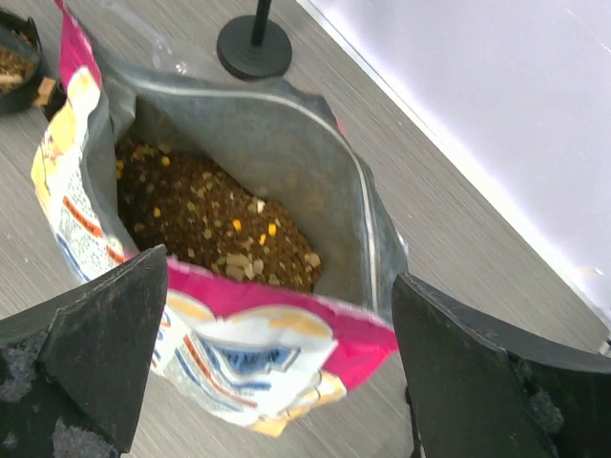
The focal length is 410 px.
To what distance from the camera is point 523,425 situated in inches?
2.83

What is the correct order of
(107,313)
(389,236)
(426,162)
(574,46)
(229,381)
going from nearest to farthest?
(107,313)
(389,236)
(229,381)
(574,46)
(426,162)

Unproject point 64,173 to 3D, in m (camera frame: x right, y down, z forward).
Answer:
(-0.172, -0.040, 0.284)

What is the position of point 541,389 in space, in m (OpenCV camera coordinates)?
(0.037, 0.025, 0.067)

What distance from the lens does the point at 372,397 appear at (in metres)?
0.510

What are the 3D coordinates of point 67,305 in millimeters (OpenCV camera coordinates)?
(-58, 19, 97)

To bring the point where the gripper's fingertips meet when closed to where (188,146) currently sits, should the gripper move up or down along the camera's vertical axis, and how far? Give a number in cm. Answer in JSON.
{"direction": "up", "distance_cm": 8.7}

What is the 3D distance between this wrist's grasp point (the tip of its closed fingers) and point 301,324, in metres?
0.074

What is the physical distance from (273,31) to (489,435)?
2.040 ft

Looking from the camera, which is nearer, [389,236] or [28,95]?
[389,236]

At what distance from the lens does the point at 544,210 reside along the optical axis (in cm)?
61.0

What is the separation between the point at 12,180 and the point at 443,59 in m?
0.572

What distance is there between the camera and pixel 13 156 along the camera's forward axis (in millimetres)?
472

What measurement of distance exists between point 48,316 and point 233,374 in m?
0.174

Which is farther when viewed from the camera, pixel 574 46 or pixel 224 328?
pixel 574 46

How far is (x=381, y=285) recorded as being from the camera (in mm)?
234

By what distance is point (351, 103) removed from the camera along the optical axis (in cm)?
62.4

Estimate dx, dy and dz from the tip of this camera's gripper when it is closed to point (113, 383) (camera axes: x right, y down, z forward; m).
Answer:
(-0.042, 0.026, -0.037)

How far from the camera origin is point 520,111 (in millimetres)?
541

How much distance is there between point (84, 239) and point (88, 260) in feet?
0.076

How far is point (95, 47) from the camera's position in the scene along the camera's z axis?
0.222 meters

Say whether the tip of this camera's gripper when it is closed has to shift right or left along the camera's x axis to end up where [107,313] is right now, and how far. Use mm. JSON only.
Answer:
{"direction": "left", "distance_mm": 42}

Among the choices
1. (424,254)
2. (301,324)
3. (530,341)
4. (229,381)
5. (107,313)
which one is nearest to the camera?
(530,341)

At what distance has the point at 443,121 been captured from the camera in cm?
63.6

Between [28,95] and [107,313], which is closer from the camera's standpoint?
[107,313]

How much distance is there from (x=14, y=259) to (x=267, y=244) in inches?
11.80
